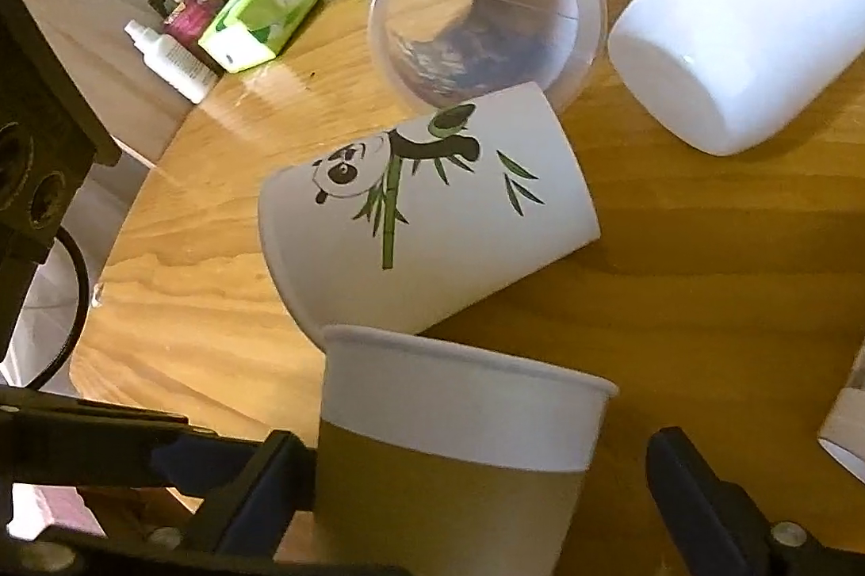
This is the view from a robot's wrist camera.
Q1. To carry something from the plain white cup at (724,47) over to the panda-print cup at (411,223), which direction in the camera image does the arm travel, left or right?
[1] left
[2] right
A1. [1]

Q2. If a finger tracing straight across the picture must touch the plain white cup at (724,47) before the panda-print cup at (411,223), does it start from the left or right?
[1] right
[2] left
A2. [1]

